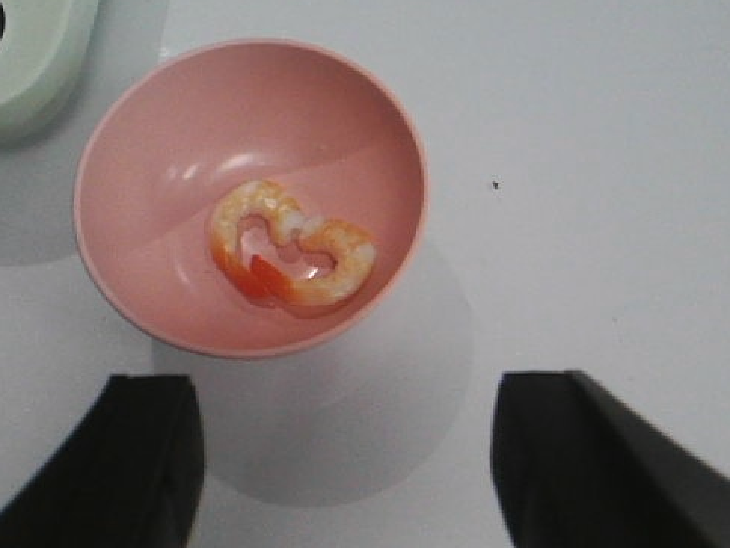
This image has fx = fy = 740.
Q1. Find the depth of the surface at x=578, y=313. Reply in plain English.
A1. That's 12.8 inches.

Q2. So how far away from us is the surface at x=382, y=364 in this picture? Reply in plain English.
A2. Roughly 12.4 inches from the viewpoint.

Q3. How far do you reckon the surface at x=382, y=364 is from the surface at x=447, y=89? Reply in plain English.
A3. The distance is about 5.6 inches.

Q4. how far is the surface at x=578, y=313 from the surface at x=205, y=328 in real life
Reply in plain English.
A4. My estimate is 6.2 inches.

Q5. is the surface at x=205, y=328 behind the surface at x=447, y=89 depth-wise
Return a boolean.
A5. false

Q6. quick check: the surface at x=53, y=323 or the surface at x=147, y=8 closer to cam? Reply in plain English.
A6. The surface at x=53, y=323, by the look of it.

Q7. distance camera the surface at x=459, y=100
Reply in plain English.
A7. Estimated at 14.2 inches.

